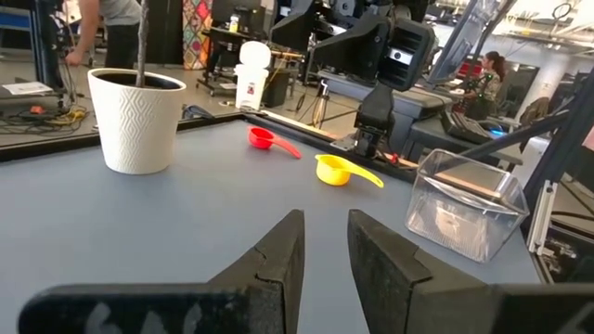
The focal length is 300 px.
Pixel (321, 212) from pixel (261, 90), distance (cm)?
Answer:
404.7 cm
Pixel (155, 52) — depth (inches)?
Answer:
199.2 in
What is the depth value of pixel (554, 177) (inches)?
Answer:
22.4 in
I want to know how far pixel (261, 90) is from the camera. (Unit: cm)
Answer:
429.8 cm
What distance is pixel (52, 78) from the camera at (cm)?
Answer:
299.9 cm
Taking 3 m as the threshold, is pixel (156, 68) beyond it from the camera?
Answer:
Yes
